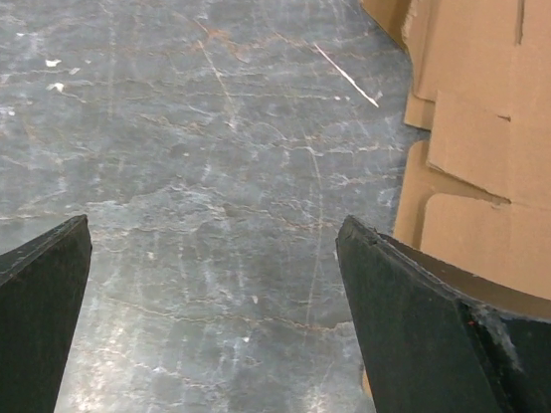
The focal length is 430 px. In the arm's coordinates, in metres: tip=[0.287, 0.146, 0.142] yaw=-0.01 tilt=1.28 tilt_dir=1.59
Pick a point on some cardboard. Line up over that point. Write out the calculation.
Cardboard: pixel (522, 27)
Where the gripper would land: (240, 282)
Gap right in the image ≈ 0.207 m
Gap up in the image ≈ 0.172 m
Image right, in the arm's axes = (cos(yaw), sin(yaw)) = (cos(-0.01), sin(-0.01)) = (1.000, -0.010)
Image up, in the arm's axes = (-sin(yaw), cos(yaw)) = (0.010, 1.000)
Move = gap right · image right + gap up · image up = 0.207 · (1.000, -0.010) + 0.172 · (0.010, 1.000) = (0.209, 0.170) m
Target = tip + move = (0.287, 0.146) + (0.209, 0.170) = (0.496, 0.316) m
Distance to move = √(0.209² + 0.170²) = 0.269 m
Lined up before moving (within 0.02 m)? 0.269 ≥ 0.02, so no
